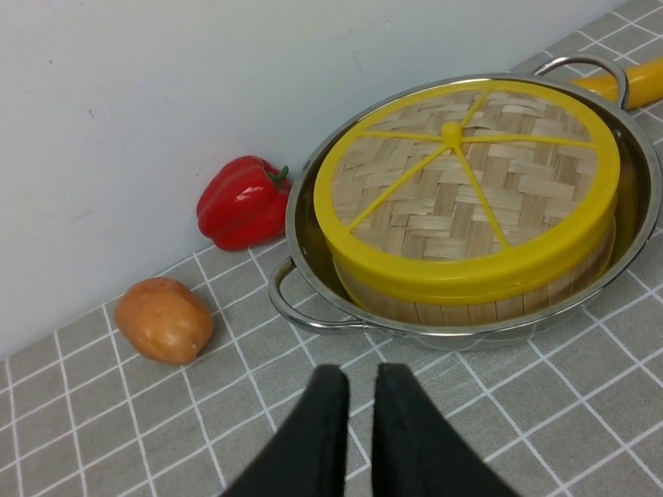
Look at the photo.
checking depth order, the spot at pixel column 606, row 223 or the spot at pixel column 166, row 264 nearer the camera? The spot at pixel column 606, row 223
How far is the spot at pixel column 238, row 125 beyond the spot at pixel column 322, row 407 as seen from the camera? ~18.3 inches
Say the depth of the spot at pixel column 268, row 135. ~22.8 inches
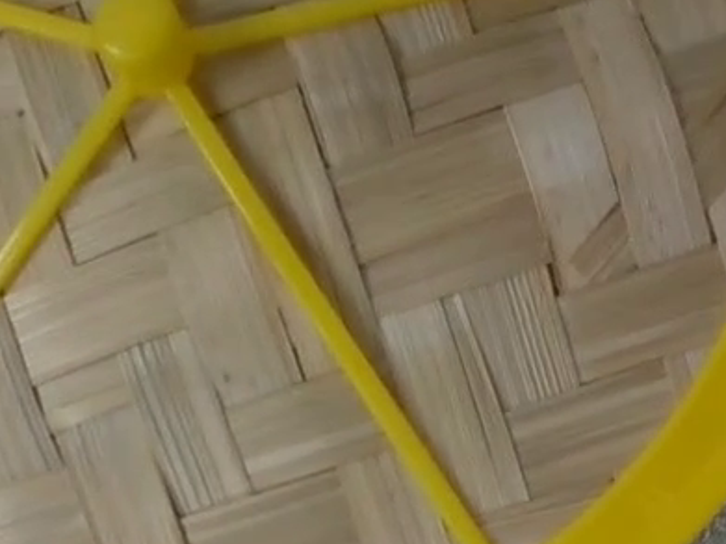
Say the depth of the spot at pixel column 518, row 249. ~10.6 inches
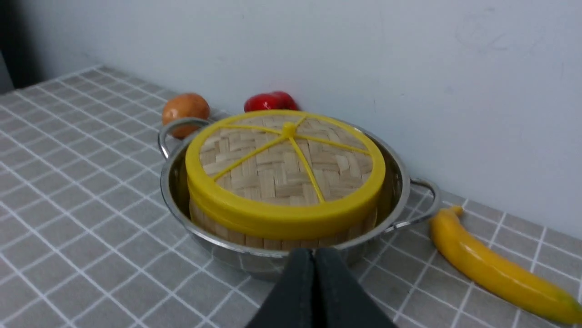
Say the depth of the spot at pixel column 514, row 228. ~20.7 inches
